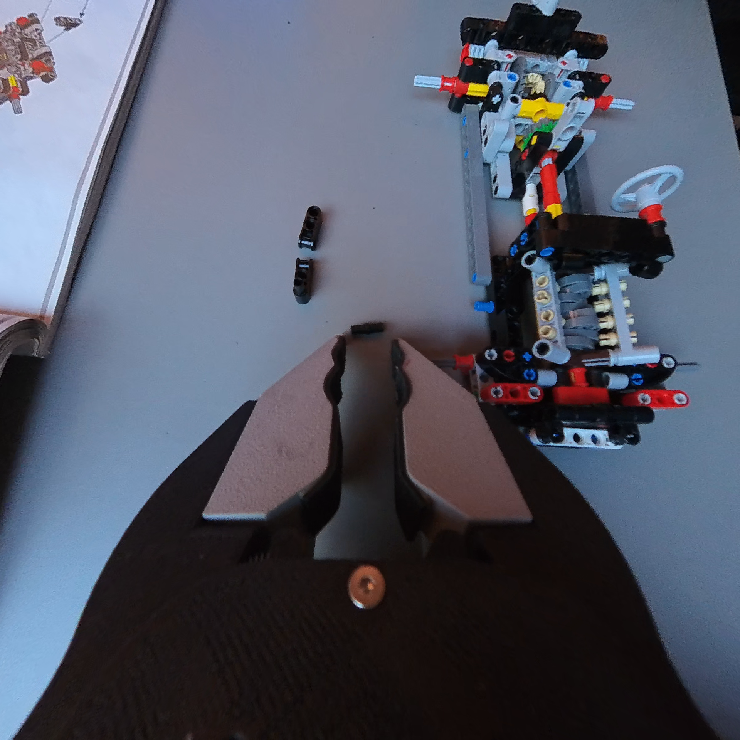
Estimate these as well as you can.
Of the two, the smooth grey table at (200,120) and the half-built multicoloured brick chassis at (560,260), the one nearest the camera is the half-built multicoloured brick chassis.
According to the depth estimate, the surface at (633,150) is 7.9 in from the camera.
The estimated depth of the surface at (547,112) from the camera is 6.7 in.
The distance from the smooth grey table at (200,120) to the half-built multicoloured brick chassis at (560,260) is 8.3 in.
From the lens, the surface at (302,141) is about 7.2 in away.
